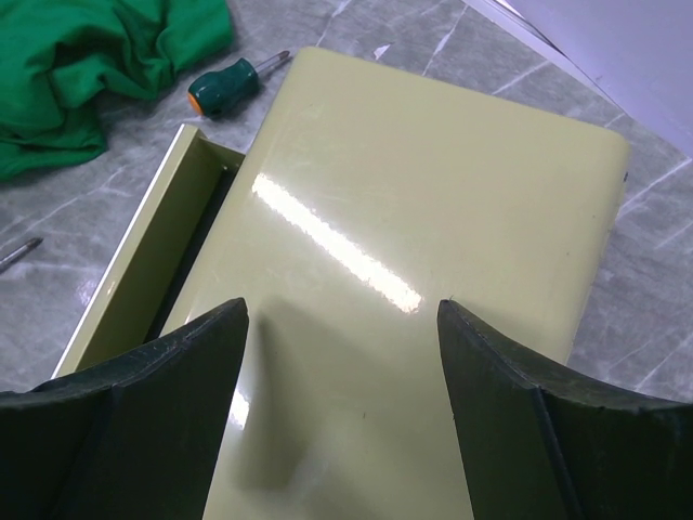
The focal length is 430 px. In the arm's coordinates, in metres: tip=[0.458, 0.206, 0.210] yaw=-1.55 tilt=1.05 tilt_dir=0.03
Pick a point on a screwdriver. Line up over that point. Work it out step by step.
Screwdriver: pixel (218, 91)
Where the gripper would land: (340, 311)
Offset right in the picture ~ -0.113 m
Offset up in the picture ~ 0.188 m
Picture right, in the arm's axes = (cos(yaw), sin(yaw)) = (cos(-1.55), sin(-1.55)) = (0.021, -1.000)
Picture up, in the arm's axes = (-sin(yaw), cos(yaw)) = (1.000, 0.021)
Move = offset right * picture right + offset up * picture up = -0.113 * (0.021, -1.000) + 0.188 * (1.000, 0.021) = (0.186, 0.117) m
Goal = tip + move = (0.458, 0.206) + (0.186, 0.117) = (0.644, 0.323) m
Length of the move = sqrt(0.186**2 + 0.117**2) = 0.220 m
Lined up before moving (within 0.02 m)? 0.220 >= 0.02, so no
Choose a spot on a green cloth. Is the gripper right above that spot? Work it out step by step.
Green cloth: pixel (68, 51)
Where the gripper would land: (340, 311)
Offset right in the picture ~ -0.210 m
Offset up in the picture ~ 0.194 m
Picture right, in the arm's axes = (cos(yaw), sin(yaw)) = (cos(-1.55), sin(-1.55)) = (0.021, -1.000)
Picture up, in the arm's axes = (-sin(yaw), cos(yaw)) = (1.000, 0.021)
Move = offset right * picture right + offset up * picture up = -0.210 * (0.021, -1.000) + 0.194 * (1.000, 0.021) = (0.190, 0.214) m
Goal = tip + move = (0.458, 0.206) + (0.190, 0.214) = (0.648, 0.420) m
Length of the move = sqrt(0.190**2 + 0.214**2) = 0.286 m
Lined up (within 0.02 m)? 0.286 >= 0.02, so no
